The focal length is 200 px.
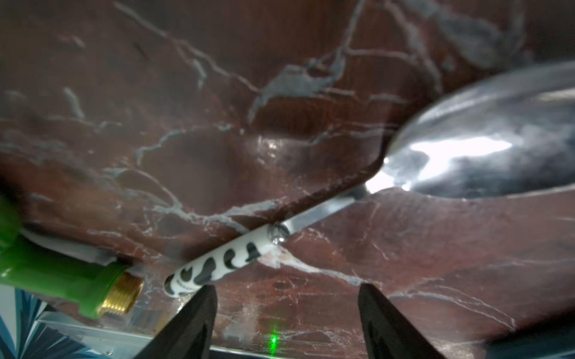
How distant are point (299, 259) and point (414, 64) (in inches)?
3.51

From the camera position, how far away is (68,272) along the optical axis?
10.9cm

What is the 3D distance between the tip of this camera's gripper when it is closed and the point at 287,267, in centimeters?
1.6

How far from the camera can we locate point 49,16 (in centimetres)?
4.6

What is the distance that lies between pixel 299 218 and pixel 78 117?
79mm

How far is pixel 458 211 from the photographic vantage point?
0.073m

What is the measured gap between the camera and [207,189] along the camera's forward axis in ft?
0.255

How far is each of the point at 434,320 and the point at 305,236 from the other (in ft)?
0.407

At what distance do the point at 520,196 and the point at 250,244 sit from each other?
0.312 feet

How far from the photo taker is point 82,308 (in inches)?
4.25

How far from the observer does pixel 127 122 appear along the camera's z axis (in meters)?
0.062

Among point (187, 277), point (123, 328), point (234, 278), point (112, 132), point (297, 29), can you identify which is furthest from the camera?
point (123, 328)

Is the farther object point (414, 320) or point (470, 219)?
point (414, 320)

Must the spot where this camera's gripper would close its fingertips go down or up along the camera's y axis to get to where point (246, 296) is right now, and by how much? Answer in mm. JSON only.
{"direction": "down", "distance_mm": 28}

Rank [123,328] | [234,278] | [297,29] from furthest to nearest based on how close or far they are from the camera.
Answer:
[123,328]
[234,278]
[297,29]

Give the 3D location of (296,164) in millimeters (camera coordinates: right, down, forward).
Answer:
(3, -4, 66)

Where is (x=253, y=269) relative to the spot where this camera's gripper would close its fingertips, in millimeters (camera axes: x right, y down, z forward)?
(-20, -2, 21)

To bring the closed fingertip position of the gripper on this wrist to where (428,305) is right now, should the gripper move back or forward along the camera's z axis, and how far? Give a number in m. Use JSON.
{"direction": "forward", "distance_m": 0.029}

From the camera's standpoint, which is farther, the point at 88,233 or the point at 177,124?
the point at 88,233

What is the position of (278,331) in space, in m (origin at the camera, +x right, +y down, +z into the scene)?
(-0.008, 0.135, 0.191)

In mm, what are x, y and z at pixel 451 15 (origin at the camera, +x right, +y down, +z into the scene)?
(32, -30, 39)

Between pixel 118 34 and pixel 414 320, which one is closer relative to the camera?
pixel 118 34

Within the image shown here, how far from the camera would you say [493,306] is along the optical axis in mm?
116

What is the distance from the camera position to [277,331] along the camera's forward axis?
0.629 ft

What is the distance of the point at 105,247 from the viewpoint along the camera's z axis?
11.7 centimetres

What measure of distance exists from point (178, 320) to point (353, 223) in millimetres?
72

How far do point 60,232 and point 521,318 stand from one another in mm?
274
